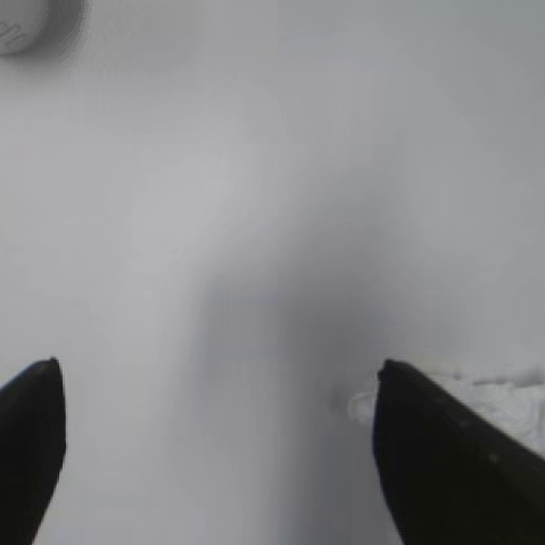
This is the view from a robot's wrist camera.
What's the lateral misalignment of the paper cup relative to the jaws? Around 10.1 centimeters to the left.
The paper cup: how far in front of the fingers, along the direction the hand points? About 18.9 centimeters.
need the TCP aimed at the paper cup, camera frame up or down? Go up.
